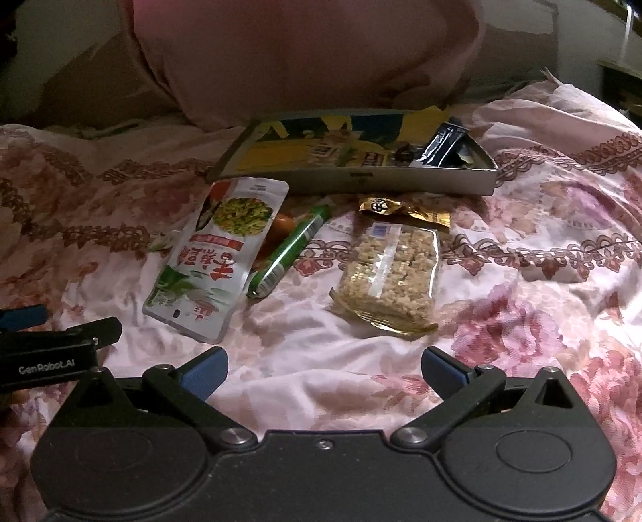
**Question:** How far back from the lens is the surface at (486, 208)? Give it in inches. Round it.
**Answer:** Roughly 12 in.

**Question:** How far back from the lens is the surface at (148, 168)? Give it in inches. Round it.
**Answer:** Roughly 17 in.

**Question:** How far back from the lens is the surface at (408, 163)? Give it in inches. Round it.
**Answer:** Roughly 14 in.

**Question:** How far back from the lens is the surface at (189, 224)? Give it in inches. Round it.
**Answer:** Roughly 11 in.

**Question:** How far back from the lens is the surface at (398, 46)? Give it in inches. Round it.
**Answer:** Roughly 19 in.

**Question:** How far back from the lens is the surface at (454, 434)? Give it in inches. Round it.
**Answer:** Roughly 2 in.

